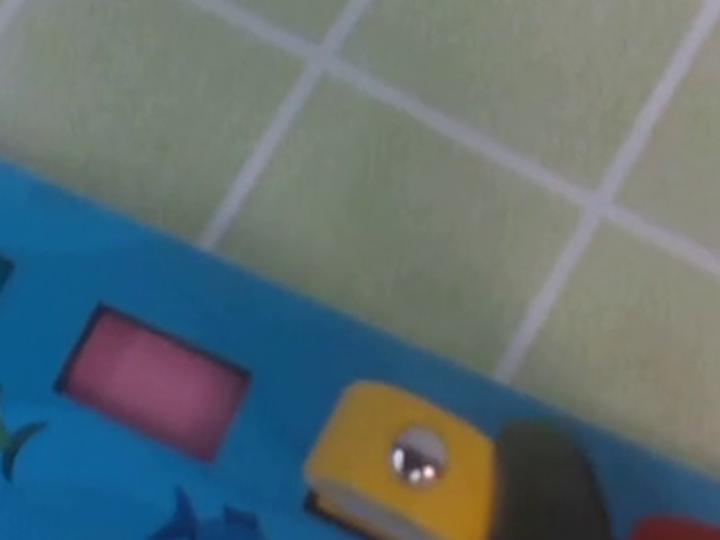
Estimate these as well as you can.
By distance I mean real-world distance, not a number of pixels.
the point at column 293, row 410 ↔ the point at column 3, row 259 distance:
0.047 m.
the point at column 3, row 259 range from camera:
0.194 m.
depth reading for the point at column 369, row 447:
0.150 m.
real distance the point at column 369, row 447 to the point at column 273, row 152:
0.068 m.
